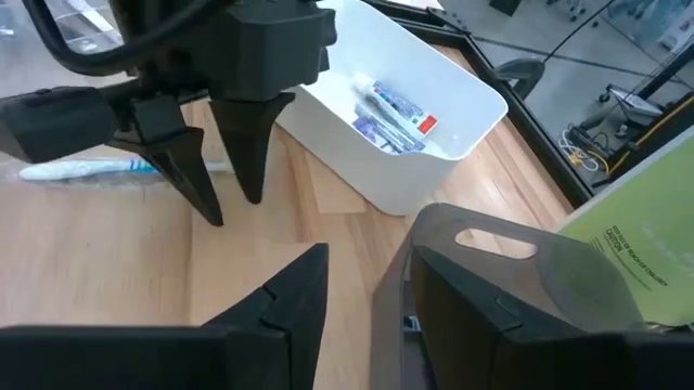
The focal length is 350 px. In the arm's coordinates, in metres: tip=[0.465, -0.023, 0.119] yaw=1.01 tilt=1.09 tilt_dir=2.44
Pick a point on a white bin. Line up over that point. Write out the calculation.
White bin: at (376, 50)
Going straight down, the gripper lands at: (300, 369)
Gap right in the image ≈ 0.042 m
Gap up in the image ≈ 0.287 m
Image right, in the arm's axes = (cos(yaw), sin(yaw)) = (cos(1.01), sin(1.01)) = (0.532, 0.847)
Image up, in the arm's axes = (-sin(yaw), cos(yaw)) = (-0.847, 0.532)
Move = gap right × image right + gap up × image up = 0.042 × (0.532, 0.847) + 0.287 × (-0.847, 0.532) = (-0.221, 0.188) m
Goal = tip + move = (0.465, -0.023) + (-0.221, 0.188) = (0.244, 0.165) m
Distance to move = √((-0.221)² + 0.188²) = 0.290 m
Lined up before moving (within 0.02 m)? 0.290 ≥ 0.02, so no
